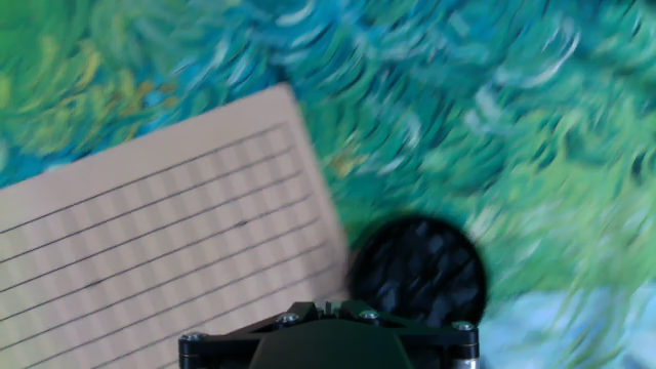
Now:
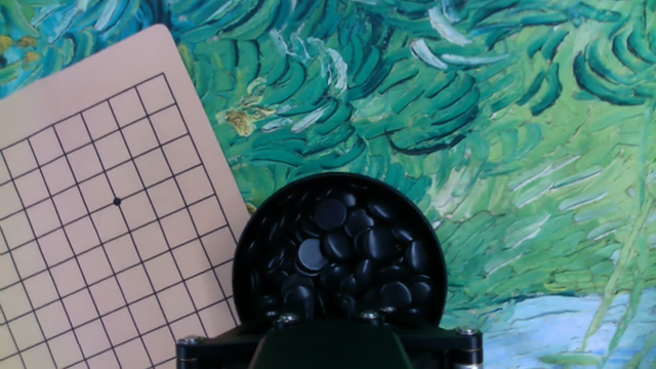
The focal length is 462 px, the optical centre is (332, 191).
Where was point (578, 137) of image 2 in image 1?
[563, 187]
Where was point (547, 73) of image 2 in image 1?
[549, 141]
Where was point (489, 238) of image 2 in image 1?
[504, 254]
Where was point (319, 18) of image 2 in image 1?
[402, 91]
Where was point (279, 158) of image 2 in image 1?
[367, 193]
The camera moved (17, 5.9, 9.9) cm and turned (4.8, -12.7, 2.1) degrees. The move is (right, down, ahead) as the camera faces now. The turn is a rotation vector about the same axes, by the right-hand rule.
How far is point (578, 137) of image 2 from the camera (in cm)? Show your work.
In image 1: (563, 187)
Lens distortion: small
With the camera's turn undone = (563, 187) rotated by (-4.8, 12.7, -2.1) degrees = (711, 216)
Parallax in x = 711 - 578 = 133 px
Pixels from centre = 711 - 332 = 379 px
Depth = (focal length * move right - pixels from centre * move ahead) / parallax = (462 * 17 - 379 * 9.9) / 133 = (7854 - 3752.1) / 133 = 4101.9 / 133 = 30.8 cm
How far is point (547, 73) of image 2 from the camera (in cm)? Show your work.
In image 1: (549, 141)
Lens distortion: small
With the camera's turn undone = (549, 141) rotated by (-4.8, 12.7, -2.1) degrees = (687, 165)
Parallax in x = 687 - 547 = 140 px
Pixels from centre = 687 - 332 = 355 px
Depth = (focal length * move right - pixels from centre * move ahead) / parallax = (462 * 17 - 355 * 9.9) / 140 = (7854 - 3514.5) / 140 = 4339.5 / 140 = 31.0 cm
